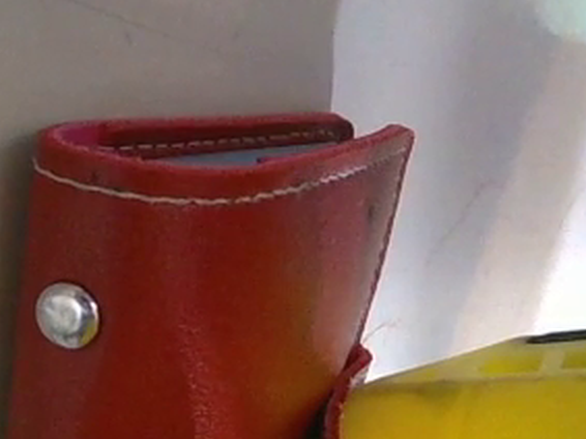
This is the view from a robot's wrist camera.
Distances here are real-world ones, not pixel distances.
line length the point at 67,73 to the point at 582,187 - 28.2 cm
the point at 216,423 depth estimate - 8.9 cm
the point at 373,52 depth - 14.2 cm
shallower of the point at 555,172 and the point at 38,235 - The point at 38,235
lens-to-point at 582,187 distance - 33.1 cm
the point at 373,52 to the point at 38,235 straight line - 8.0 cm
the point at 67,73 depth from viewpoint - 8.3 cm
